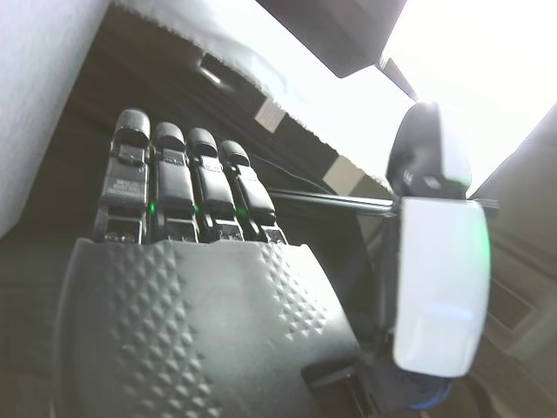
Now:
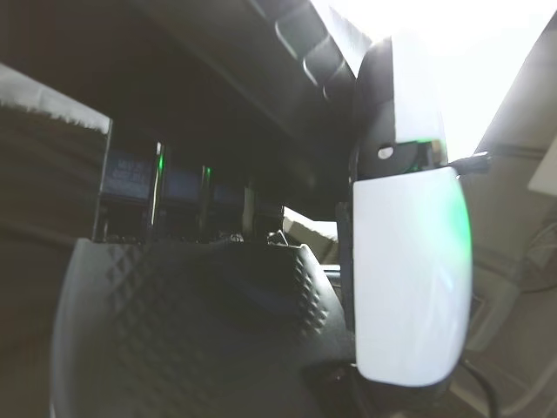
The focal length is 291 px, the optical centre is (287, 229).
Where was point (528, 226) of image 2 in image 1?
out of view
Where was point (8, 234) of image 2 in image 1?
[108, 132]
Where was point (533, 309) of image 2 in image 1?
out of view
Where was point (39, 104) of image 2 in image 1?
[152, 13]
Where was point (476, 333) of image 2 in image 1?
[518, 340]
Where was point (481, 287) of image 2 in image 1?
[534, 294]
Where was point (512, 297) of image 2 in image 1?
out of view
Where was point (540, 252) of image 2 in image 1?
out of view
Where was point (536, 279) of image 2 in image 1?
out of view
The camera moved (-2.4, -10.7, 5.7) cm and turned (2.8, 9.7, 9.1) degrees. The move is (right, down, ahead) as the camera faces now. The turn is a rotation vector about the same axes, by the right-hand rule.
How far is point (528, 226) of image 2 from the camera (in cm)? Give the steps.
In image 1: out of view, so can't triangulate
Estimated depth ≈ 159.6 cm
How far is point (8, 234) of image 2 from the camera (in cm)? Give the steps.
In image 1: (108, 132)
Lens distortion: too large to triangulate
Estimated depth ≈ 44.0 cm
